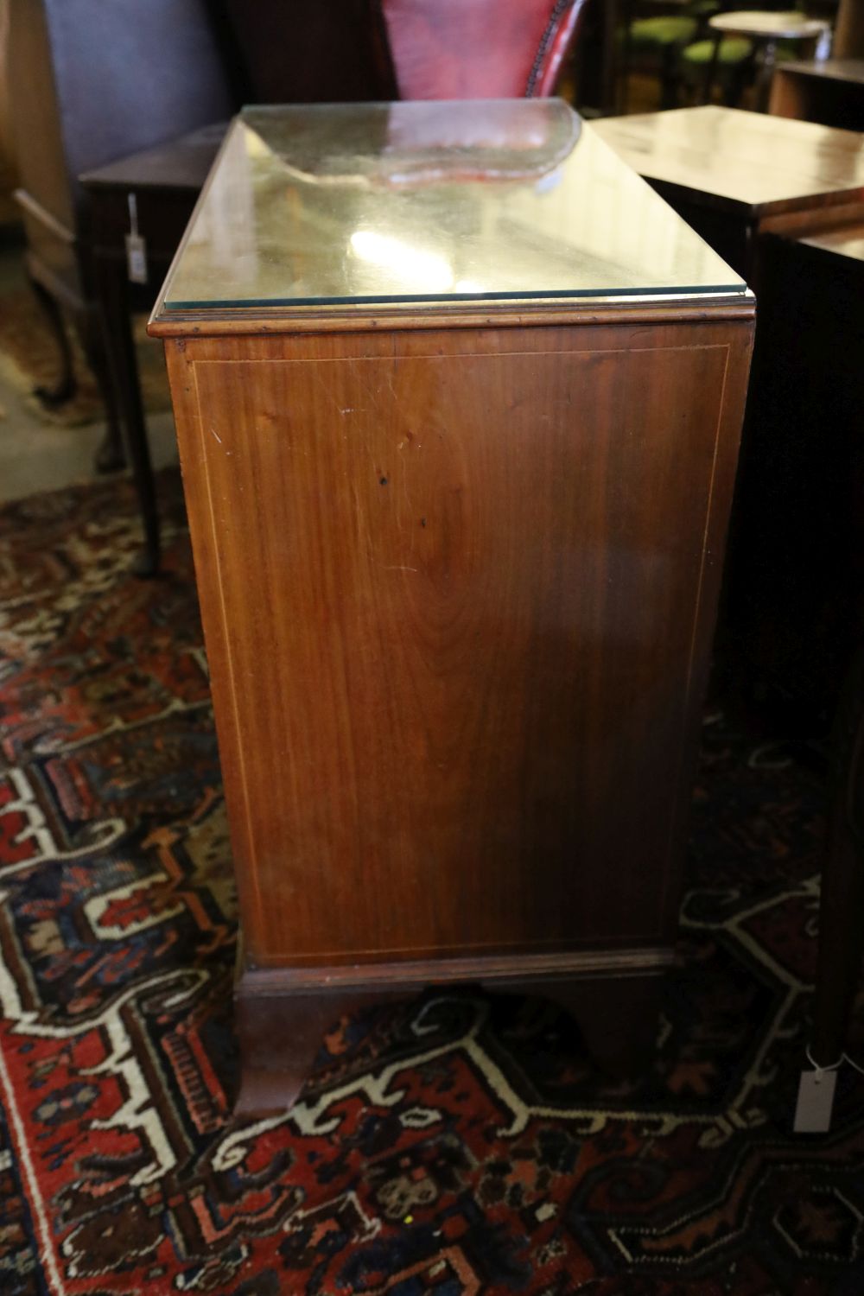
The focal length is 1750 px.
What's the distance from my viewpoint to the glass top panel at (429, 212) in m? 1.53 m
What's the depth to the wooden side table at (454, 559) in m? 1.44 m
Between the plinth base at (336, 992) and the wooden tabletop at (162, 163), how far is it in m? 1.19 m
